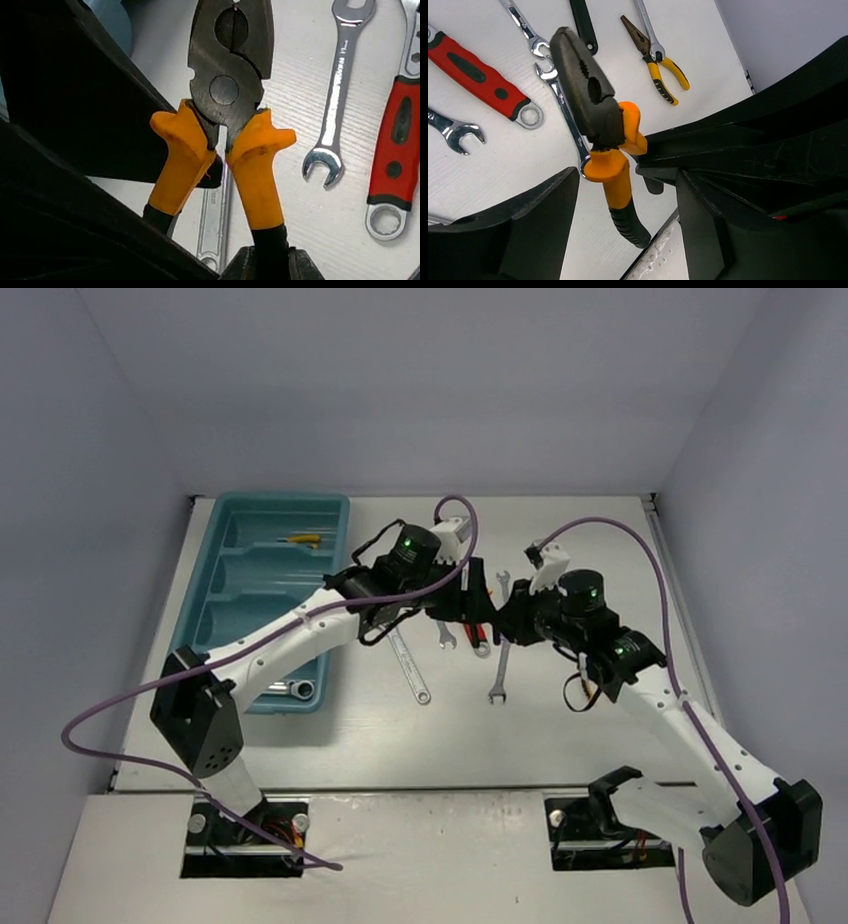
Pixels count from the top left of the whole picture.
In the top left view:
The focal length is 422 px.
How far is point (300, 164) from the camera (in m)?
0.361
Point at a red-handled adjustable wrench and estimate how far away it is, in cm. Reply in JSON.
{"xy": [404, 136], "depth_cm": 32.1}
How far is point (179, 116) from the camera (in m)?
0.123
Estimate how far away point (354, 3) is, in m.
0.372
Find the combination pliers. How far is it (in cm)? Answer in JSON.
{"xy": [232, 63], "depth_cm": 11.6}
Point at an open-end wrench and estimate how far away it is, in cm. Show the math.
Position in the image: (337, 84)
Opposite edges: (323, 165), (354, 7)
Size in the image = sqrt((354 - 323)^2 + (165 - 7)^2) = 161 px
Actual size ≈ 14.5 cm
Depth = focal length * actual size / size in the image = 422 * 14.5 / 161 = 38.0 cm
